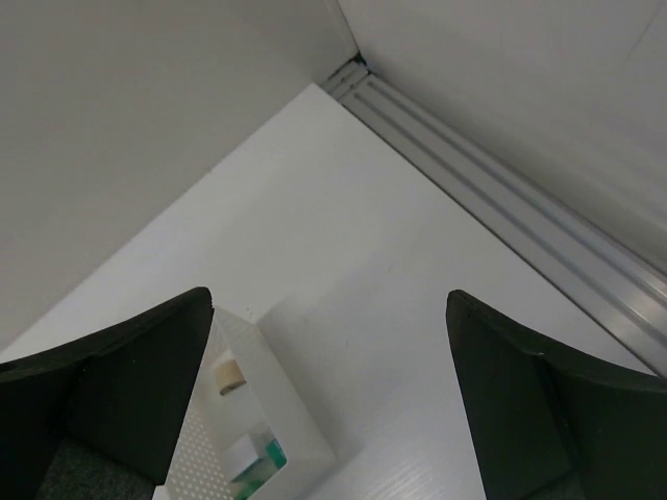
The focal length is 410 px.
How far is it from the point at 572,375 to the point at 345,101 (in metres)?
0.646

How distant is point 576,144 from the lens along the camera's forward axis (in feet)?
1.243

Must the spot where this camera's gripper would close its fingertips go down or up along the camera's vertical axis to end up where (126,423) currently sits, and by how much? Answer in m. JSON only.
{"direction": "down", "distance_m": 0.022}

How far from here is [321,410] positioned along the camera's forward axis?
1.470 ft

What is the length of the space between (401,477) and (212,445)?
23.1 cm

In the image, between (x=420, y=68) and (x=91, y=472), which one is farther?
(x=420, y=68)

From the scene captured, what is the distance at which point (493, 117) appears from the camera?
470 mm

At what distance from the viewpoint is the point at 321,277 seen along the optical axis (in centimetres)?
52.3

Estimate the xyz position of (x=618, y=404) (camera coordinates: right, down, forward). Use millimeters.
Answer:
(38, 22, 56)

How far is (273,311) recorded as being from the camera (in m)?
0.528

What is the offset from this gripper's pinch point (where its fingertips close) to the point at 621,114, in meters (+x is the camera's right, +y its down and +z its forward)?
(0.218, -0.120, 0.159)

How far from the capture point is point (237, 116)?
670 millimetres

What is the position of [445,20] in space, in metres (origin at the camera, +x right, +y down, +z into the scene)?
(0.105, -0.233, 0.416)

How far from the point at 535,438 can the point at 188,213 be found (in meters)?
0.678

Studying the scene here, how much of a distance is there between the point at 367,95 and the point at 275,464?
53.0 cm

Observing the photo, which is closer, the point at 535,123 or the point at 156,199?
the point at 535,123

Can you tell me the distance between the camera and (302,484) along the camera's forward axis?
419 mm

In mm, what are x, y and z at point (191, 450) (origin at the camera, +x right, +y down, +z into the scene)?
(-182, 245, 488)

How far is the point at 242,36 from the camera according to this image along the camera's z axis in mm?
588

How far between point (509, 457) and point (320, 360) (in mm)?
395

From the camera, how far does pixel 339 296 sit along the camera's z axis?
1.643ft

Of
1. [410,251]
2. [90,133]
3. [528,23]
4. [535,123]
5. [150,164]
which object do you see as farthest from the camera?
[150,164]

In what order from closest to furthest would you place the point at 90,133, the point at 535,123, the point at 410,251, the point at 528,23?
1. the point at 528,23
2. the point at 535,123
3. the point at 410,251
4. the point at 90,133

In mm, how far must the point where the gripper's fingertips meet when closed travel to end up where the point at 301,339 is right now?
361

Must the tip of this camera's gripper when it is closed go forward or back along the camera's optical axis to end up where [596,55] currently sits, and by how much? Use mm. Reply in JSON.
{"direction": "forward", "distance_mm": 140}

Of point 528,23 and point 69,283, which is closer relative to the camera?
point 528,23

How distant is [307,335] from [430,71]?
368 millimetres
